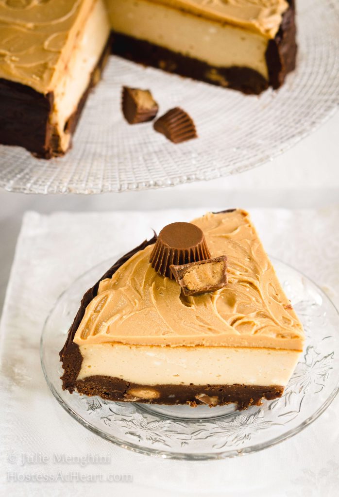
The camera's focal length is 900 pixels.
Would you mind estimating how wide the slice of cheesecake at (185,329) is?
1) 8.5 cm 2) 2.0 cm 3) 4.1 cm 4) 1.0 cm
1) 8.5 cm

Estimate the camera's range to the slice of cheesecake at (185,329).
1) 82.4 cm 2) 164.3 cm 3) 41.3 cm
3) 41.3 cm

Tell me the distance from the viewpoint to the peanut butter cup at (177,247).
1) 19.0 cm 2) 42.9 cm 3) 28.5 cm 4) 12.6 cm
2) 42.9 cm

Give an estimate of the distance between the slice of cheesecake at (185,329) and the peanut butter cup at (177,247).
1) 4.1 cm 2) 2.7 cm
1) 4.1 cm

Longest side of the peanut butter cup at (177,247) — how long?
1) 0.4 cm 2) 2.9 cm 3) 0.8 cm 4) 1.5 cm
2) 2.9 cm

